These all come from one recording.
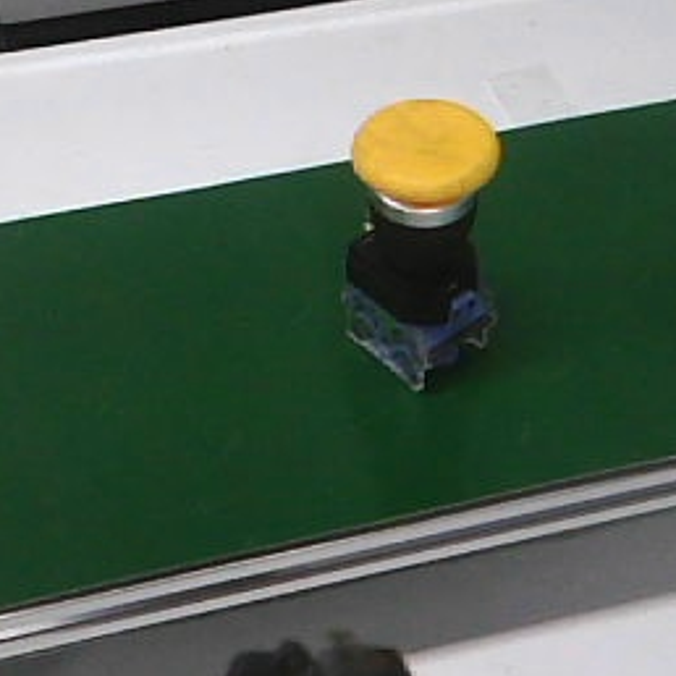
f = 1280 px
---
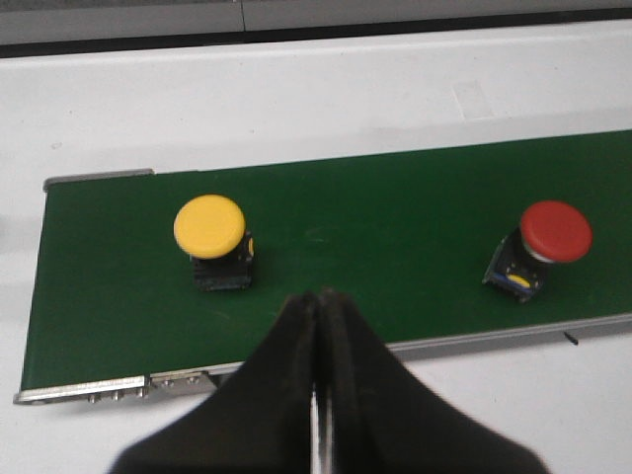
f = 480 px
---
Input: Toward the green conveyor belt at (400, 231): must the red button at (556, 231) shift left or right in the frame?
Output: left
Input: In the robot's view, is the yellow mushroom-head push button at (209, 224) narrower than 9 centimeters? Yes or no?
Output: yes
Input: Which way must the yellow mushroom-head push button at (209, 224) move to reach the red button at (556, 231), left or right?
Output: right
